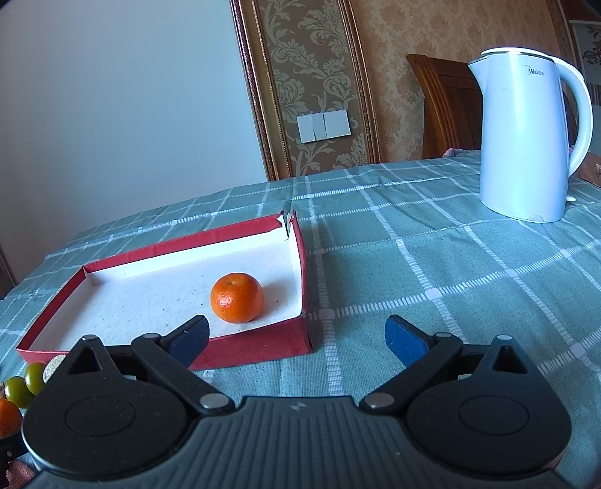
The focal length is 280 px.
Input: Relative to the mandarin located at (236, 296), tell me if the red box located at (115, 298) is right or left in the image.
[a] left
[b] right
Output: a
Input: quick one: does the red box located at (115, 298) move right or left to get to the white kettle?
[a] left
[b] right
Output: b
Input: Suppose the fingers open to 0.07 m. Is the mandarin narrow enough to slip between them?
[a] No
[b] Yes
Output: b
